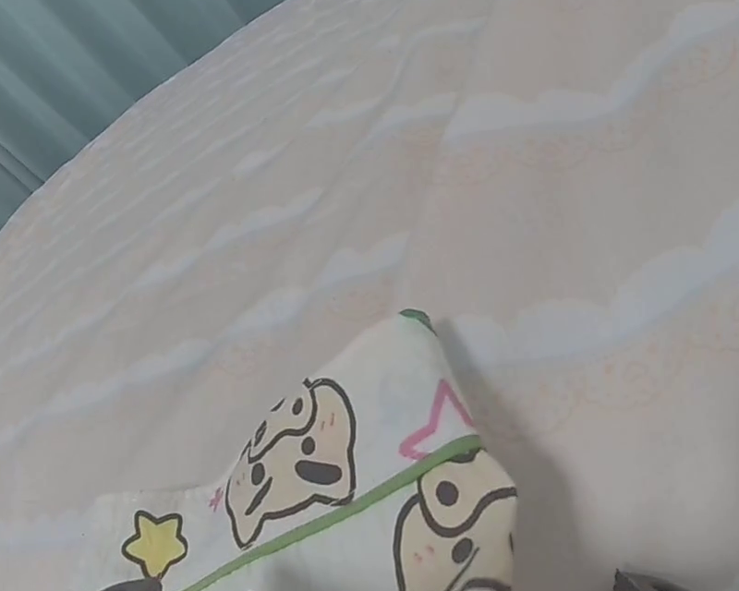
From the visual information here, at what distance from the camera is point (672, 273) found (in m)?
0.105

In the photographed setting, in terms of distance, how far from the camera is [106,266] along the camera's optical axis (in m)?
0.350

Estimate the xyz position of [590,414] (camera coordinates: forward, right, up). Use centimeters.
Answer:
(9.8, 4.9, -2.6)

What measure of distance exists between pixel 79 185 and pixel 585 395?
0.799 m

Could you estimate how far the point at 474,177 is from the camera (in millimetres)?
140

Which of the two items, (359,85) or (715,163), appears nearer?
(715,163)

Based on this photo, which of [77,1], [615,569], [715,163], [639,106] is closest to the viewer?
[615,569]

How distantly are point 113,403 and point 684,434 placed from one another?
0.771 feet

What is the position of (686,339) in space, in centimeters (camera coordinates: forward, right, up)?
(9.5, 7.1, -0.9)

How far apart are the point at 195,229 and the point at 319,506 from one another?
23.5cm

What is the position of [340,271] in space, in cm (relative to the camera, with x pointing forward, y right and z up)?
(17.7, -1.1, 0.9)

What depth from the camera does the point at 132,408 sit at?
7.99 inches

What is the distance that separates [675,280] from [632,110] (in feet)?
0.213

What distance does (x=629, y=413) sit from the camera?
94mm

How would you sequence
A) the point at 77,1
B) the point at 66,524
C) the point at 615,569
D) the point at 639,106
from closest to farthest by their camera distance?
the point at 615,569 < the point at 639,106 < the point at 66,524 < the point at 77,1

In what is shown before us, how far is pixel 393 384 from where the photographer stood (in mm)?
96

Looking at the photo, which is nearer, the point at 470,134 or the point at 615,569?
the point at 615,569

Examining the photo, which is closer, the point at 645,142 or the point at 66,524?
the point at 645,142

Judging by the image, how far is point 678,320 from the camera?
0.098 m

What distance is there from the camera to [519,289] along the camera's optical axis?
0.119m

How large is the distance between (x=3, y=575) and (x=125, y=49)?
1.288 m

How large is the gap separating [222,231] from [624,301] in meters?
0.216

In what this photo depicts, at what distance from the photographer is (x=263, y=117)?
14.12 inches
